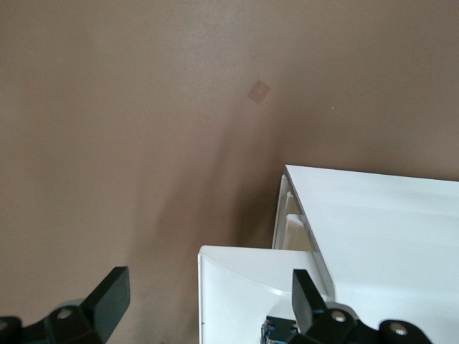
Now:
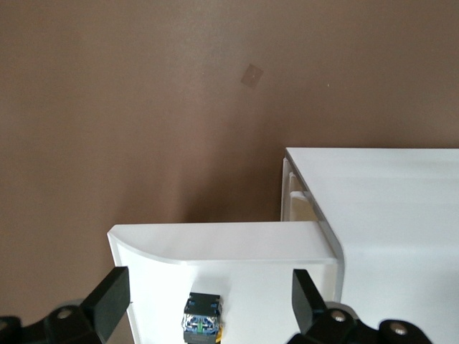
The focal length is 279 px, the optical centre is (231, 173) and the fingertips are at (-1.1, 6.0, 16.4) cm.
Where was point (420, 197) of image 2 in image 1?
[414, 232]
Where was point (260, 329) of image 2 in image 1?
out of view
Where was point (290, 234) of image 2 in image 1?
[284, 263]
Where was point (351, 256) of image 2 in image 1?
[342, 294]
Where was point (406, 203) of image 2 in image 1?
[399, 239]
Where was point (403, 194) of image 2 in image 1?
[397, 228]
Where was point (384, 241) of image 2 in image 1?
[375, 280]
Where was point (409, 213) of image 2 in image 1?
[402, 250]
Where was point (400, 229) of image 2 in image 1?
[392, 267]
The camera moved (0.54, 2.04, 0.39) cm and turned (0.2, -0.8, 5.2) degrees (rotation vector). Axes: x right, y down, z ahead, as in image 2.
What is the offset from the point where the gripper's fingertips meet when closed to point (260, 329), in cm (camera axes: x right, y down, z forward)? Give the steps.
Match in image 1: out of view, so can't triangulate
Estimated depth ≈ 30.9 cm
Right of the camera ≈ 3.3 cm
Down from the camera ≈ 17.5 cm
Offset = (right, down, depth) − fingertips = (3.3, 17.5, 30.9) − (-1.1, 6.0, 16.4) = (4.4, 11.5, 14.5) cm
Between the fingers? no
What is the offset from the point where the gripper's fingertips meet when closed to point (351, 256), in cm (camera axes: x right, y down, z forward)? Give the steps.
Match in image 1: (342, 294)
Lens distortion: small
Corrected for the turn = (342, 294) rotated by (-0.2, 0.8, -5.2) degrees = (357, 285)
Shift in y = 285 − 256 = 29 px
Pixels from centre = 285 − 173 = 112 px
Depth = (focal length × move down − pixels from centre × move ahead) / shift = (279 × 2.04 − 112 × 0.39) / 29 = (569.16 − 43.68) / 29 = 525.48 / 29 = 18.1 cm
Right of the camera ≈ 7.9 cm
Down from the camera ≈ 5.5 cm
Offset = (right, down, depth) − fingertips = (7.9, 5.5, 18.1) − (-1.1, 6.0, 16.4) = (9.0, -0.5, 1.7) cm
Between the fingers? no
